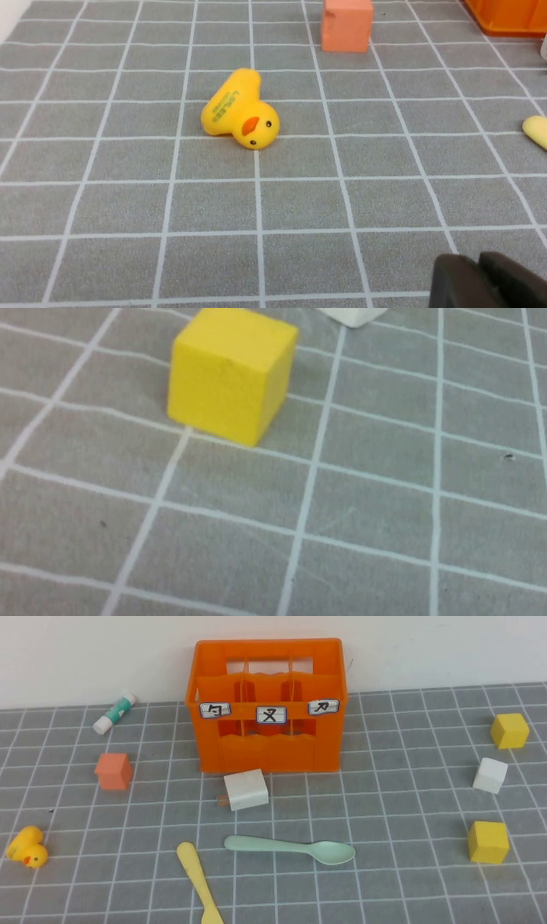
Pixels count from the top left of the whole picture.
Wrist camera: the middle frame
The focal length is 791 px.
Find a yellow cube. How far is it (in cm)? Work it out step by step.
Pixel: (231, 371)
Edges: (207, 432), (249, 310)
Size in the image = sqrt((249 - 207)^2 + (432 - 310)^2) = 129 px
True size: about 4.8 cm
Distance from the camera = focal length * true size / size in the image = 791 * 4.8 / 129 = 29.4 cm
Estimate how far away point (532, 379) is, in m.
0.391
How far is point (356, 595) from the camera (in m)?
0.257
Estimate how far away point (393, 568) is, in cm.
27.0
